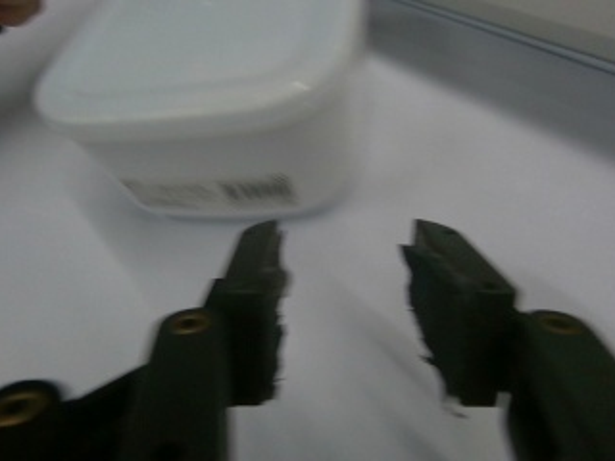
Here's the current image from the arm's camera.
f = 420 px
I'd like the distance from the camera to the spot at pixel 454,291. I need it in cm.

I'd estimate 7.5 centimetres.

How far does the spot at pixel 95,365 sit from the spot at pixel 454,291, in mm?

Around 140 millimetres.

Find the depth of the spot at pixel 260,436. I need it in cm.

About 13.1 centimetres from the camera.

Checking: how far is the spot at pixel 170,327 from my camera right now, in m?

0.071 metres from the camera.

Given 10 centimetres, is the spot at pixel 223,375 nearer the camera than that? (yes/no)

Yes

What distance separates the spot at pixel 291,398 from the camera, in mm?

Depth: 135 millimetres.

